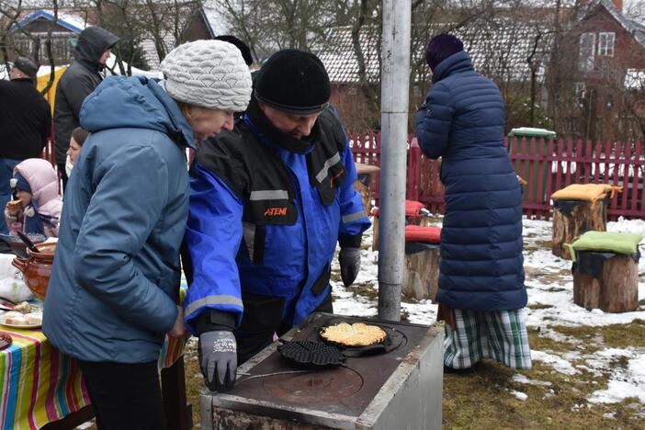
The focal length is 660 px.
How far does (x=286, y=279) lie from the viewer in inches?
90.4

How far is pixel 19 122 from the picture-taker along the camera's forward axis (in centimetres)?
583

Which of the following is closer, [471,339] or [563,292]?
[471,339]

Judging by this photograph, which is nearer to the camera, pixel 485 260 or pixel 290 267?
pixel 290 267

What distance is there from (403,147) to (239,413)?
1.25 metres

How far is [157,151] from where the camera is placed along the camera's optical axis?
176 centimetres

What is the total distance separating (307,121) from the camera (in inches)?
87.0

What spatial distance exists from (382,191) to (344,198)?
16cm

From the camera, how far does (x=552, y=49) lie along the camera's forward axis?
16.7 meters

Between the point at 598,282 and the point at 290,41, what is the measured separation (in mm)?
13959

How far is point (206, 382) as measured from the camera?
1847 mm

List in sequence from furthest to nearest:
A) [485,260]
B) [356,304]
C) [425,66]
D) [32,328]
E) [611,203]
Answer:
[425,66], [611,203], [356,304], [485,260], [32,328]

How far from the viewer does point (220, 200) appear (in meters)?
2.05

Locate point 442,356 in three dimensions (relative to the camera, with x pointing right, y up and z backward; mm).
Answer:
(443, -521, -2447)

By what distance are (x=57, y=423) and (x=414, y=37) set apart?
14510mm

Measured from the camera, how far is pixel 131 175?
1.71m

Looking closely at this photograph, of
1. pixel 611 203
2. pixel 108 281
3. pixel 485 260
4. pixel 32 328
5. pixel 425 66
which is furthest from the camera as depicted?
pixel 425 66

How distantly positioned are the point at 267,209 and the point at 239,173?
0.15m

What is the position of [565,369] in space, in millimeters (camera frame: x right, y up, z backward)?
(1499, -955, -4082)

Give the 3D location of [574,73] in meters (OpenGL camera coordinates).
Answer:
(6.20, 3.49, -16.27)

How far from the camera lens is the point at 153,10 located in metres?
16.9

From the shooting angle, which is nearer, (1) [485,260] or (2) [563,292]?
(1) [485,260]

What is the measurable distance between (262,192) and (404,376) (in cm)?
74
